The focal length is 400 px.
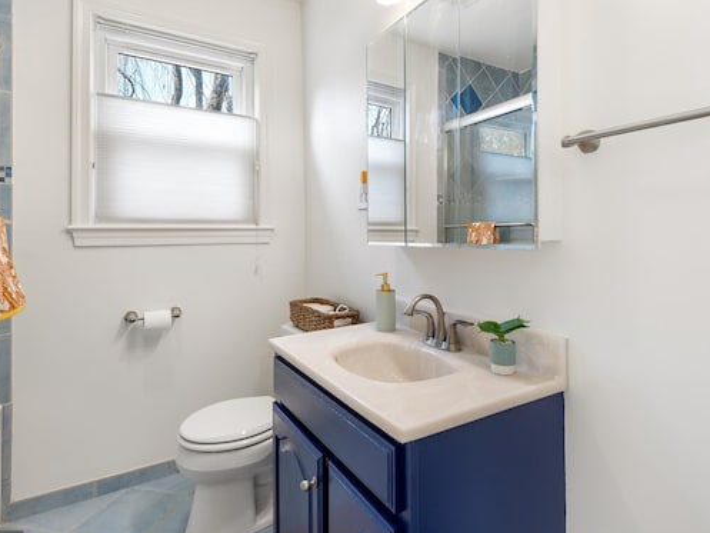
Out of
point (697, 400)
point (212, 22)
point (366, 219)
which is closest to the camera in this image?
point (697, 400)

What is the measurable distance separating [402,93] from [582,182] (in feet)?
2.46

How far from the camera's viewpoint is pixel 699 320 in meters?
0.72

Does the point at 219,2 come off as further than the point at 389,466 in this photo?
Yes

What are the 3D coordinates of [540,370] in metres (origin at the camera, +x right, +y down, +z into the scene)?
(0.48, 0.27, 1.01)

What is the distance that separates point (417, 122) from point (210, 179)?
1.21 metres

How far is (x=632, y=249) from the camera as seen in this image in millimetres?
820

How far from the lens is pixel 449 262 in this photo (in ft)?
4.35

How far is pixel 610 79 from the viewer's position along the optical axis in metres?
0.85

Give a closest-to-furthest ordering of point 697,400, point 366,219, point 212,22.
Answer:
point 697,400 → point 366,219 → point 212,22

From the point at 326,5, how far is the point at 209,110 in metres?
0.81

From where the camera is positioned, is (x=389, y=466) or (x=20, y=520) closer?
(x=389, y=466)

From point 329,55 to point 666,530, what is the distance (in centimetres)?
217

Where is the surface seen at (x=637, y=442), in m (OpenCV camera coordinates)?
(0.61, 0.38, 0.83)

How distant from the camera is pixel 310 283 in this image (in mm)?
2306

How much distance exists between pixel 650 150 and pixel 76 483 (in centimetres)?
246

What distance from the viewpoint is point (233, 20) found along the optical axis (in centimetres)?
214

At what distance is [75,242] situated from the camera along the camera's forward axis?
1.84 meters

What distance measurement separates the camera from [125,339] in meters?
1.97

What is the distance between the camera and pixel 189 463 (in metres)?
1.53

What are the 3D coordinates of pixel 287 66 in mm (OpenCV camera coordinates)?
(-375, -1140, 2285)

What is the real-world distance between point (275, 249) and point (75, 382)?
1.08 m

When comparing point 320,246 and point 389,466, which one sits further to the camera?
point 320,246
